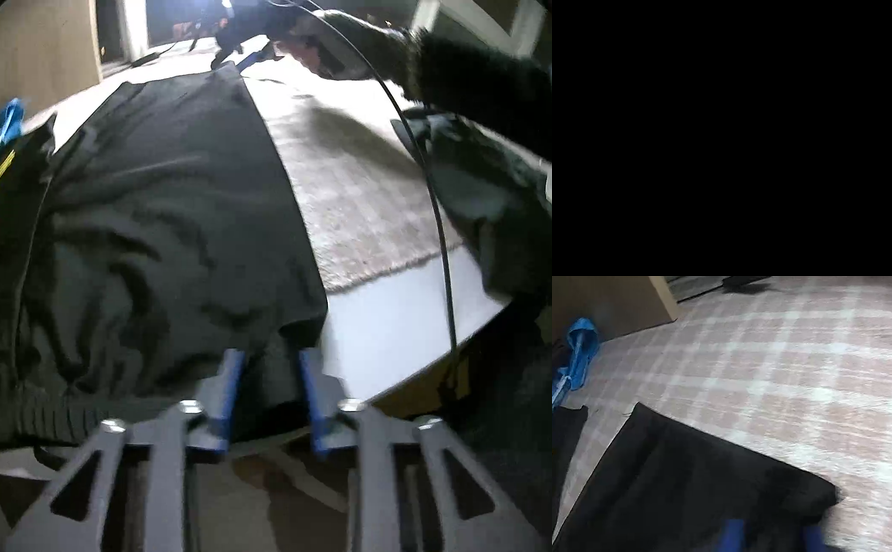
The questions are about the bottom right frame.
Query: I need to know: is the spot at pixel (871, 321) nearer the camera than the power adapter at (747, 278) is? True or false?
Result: true
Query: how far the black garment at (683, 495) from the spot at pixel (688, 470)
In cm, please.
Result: approx. 1.7 cm
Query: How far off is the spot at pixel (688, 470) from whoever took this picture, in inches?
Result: approx. 7.3 in
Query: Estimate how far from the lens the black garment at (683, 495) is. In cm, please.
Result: approx. 17.8 cm
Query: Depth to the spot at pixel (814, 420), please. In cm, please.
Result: approx. 15.5 cm
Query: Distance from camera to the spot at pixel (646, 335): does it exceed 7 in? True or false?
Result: true
